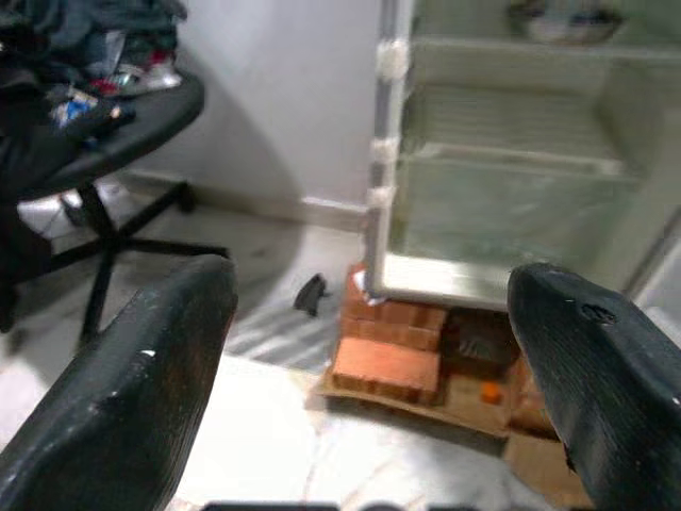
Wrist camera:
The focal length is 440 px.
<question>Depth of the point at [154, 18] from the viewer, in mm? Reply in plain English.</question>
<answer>The distance from the camera to the point at [154, 18] is 825 millimeters.</answer>
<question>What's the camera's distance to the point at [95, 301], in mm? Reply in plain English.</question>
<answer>The distance between the lens and the point at [95, 301] is 966 millimeters.</answer>
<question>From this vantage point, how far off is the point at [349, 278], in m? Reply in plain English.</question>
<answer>In this image, the depth of the point at [349, 278] is roughly 0.875 meters.</answer>
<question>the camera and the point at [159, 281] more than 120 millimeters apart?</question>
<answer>No.</answer>
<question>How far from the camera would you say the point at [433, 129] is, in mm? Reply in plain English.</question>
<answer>The point at [433, 129] sits 719 millimeters from the camera.</answer>
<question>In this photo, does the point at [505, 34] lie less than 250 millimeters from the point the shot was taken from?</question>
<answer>No.</answer>
